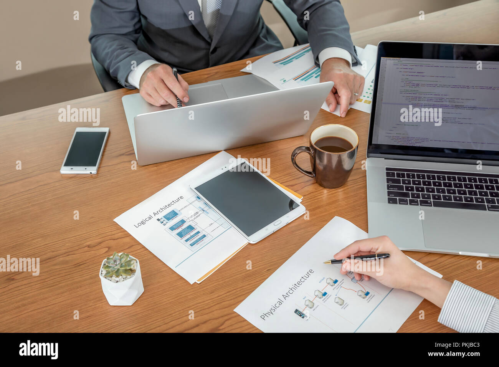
**Looking at this photo, what's the depth of the printed document near (327, 291)?**
90.6 cm

**How much distance separates the camera from the point at (7, 273)?**
94.2 cm

**How far away does the silver laptop near (220, 118) sit from the point where this was shot?**
102.9 cm

**Estimate the camera's range to the black and silver pen near (362, 258).**
90.6 cm

**distance camera the brown ceramic coffee mug near (329, 154)**
100.1 cm

**what is distance of the point at (235, 132) to the camera**
108.3 cm

